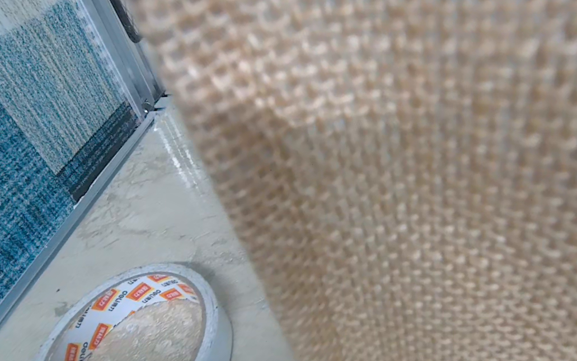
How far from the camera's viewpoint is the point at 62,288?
0.887 feet

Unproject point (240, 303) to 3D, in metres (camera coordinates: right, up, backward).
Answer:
(-0.027, -0.068, -0.222)

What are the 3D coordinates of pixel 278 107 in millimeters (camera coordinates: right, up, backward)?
(-1, 9, -53)

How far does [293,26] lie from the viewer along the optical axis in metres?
0.05

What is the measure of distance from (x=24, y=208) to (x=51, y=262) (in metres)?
0.09

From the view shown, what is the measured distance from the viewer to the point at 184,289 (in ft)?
0.73

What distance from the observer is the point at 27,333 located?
0.25 m

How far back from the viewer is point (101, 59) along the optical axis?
42.9cm

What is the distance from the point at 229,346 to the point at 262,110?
171mm

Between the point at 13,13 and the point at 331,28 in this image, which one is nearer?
the point at 331,28

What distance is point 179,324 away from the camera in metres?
0.22

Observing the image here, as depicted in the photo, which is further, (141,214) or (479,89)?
(141,214)

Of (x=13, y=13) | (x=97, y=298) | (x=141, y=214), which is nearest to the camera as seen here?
(x=97, y=298)

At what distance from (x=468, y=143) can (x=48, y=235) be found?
40.4cm

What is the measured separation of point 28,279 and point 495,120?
15.15 inches

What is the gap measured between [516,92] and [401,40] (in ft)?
0.05

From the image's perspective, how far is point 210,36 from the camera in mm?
50

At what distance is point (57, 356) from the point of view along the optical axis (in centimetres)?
20.7

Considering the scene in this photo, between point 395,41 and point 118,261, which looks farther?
point 118,261

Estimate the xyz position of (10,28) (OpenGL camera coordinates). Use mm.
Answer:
(-217, 112, -350)

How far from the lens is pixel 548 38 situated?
0.04 m

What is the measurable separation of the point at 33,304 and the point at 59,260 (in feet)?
0.12

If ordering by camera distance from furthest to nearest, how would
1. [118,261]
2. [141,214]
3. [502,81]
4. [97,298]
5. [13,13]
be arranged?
[13,13] > [141,214] > [118,261] > [97,298] > [502,81]
